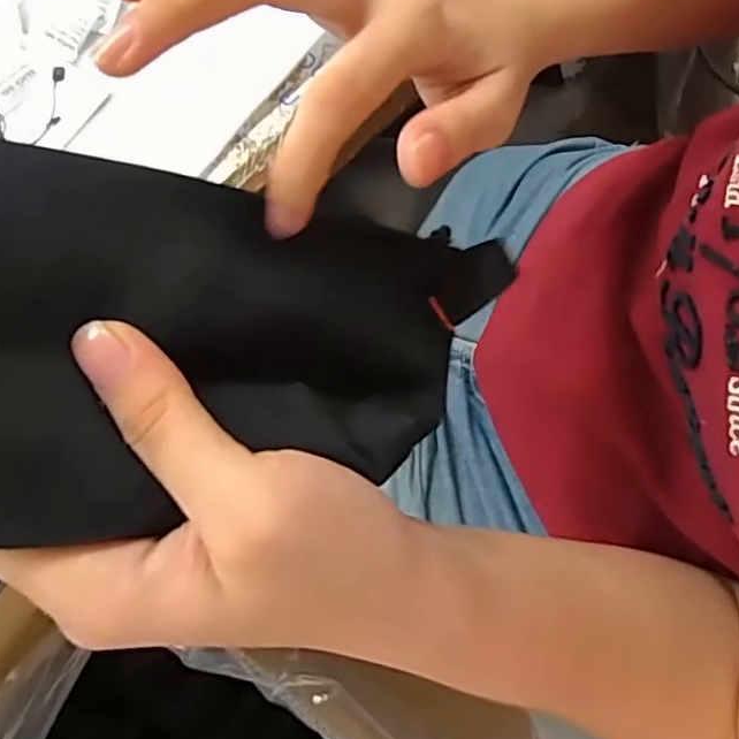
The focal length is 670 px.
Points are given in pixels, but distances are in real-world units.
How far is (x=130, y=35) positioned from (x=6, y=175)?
0.047m

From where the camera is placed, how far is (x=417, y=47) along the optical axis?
0.180m

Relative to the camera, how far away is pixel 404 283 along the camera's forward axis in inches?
8.62

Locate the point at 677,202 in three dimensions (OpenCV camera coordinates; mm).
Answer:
(147, -82, 308)

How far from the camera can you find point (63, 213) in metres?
0.165

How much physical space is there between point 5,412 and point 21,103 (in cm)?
36.7

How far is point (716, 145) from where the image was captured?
0.300 meters

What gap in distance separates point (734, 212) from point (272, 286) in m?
0.170

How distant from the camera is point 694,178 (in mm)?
303

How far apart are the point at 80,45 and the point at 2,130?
0.077 metres

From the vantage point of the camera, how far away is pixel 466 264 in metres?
0.231

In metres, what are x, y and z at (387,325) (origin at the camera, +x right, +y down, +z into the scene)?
(0.006, -0.016, 0.210)

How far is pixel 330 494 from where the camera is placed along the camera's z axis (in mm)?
167

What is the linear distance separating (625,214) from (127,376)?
0.260 meters

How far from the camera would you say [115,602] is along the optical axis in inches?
6.27

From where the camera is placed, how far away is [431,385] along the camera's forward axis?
216 millimetres

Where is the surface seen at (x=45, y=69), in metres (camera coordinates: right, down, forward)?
(-0.220, -0.205, 0.423)

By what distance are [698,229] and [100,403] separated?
0.717 ft
